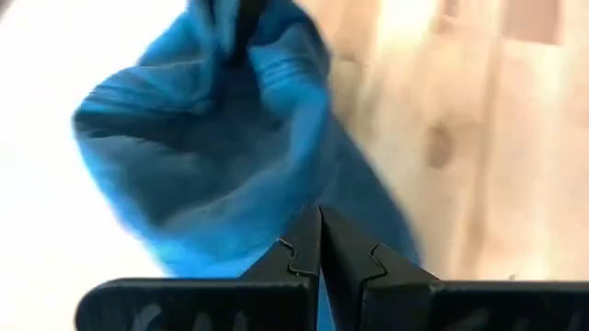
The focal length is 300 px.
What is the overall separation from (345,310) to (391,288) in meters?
0.03

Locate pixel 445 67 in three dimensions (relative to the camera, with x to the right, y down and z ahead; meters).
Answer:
(0.117, -0.080, 0.233)

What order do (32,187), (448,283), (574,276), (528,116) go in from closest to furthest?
(448,283)
(574,276)
(528,116)
(32,187)

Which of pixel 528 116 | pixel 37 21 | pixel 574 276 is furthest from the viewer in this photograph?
pixel 37 21

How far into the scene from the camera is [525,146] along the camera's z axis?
0.677ft

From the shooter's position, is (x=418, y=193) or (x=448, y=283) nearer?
(x=448, y=283)

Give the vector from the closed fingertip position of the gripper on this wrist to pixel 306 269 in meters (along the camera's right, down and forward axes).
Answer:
(-0.008, 0.002, -0.048)

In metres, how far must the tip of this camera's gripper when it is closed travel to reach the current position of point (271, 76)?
0.10

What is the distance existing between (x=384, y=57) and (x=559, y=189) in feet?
0.51

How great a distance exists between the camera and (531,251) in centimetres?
18.7

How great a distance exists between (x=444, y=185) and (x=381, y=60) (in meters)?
0.11

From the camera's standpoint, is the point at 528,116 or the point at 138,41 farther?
the point at 138,41

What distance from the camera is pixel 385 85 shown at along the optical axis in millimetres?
234

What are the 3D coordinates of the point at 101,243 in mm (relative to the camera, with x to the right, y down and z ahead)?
(-151, 58, 228)

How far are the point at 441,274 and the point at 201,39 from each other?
0.22 m

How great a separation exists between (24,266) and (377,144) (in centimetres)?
28.9

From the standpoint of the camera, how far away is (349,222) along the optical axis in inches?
3.50

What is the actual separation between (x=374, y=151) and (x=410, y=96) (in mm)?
54

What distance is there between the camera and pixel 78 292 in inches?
8.60

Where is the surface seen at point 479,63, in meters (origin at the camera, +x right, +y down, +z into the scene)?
(0.142, -0.082, 0.230)

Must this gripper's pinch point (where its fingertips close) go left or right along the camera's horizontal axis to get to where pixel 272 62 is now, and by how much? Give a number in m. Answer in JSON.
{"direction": "left", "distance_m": 0.025}

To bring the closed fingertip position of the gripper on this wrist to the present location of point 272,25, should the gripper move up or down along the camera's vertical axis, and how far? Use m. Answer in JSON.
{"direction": "up", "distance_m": 0.111}

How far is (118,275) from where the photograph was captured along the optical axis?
219 millimetres

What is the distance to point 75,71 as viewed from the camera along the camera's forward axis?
0.28 meters

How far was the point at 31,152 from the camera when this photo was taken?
26.1cm

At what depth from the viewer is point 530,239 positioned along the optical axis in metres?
0.19

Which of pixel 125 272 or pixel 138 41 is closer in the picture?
pixel 125 272
